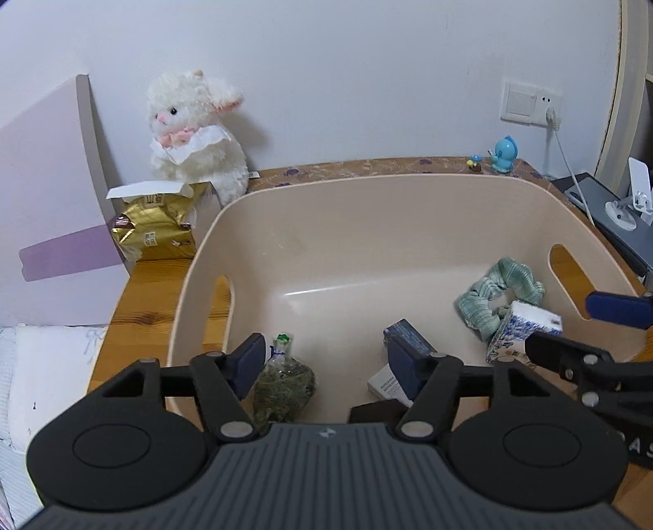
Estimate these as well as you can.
How far is the surface at (419,249) from where the picture was taken? Answer in a sentence.
In this image, the depth of the surface at (419,249) is roughly 30.0 cm.
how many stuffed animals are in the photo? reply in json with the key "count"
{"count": 1}
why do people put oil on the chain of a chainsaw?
it cuts friction and heat so the chain and bar don't wear out as fast.
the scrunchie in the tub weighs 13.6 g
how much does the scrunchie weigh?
13.6 g
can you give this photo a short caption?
gripper over a bin of small items
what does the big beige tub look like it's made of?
plastic
